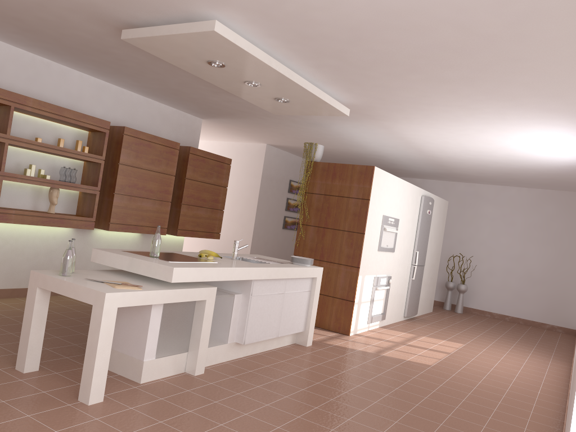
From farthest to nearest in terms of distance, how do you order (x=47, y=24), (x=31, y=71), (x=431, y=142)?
(x=431, y=142)
(x=31, y=71)
(x=47, y=24)

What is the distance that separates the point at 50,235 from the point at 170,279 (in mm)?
2864

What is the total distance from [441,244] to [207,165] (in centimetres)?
449

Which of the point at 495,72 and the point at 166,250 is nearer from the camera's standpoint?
the point at 495,72

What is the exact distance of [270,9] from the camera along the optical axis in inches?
123

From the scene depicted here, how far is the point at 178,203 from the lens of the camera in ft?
21.7

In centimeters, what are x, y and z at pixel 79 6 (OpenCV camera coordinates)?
(-149, -149, 355)

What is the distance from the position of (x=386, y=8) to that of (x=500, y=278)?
304 inches

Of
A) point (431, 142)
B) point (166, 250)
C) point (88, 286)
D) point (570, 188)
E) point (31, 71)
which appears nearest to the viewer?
point (88, 286)

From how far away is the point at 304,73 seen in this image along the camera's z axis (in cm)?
435

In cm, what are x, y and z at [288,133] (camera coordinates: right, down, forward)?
(1, -122, 737)

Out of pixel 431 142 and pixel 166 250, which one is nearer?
pixel 431 142

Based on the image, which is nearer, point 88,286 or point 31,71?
point 88,286

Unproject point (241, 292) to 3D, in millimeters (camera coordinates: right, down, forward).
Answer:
(-387, 640, 4160)

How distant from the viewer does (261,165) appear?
872 cm

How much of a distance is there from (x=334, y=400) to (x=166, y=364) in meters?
1.21

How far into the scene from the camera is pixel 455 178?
373 inches

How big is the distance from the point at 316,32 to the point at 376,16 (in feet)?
1.70

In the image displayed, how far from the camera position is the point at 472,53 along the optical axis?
3.32m

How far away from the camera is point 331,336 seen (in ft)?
18.5

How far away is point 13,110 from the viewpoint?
4569 mm

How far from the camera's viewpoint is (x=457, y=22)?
9.52ft

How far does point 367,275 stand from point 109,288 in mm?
3670
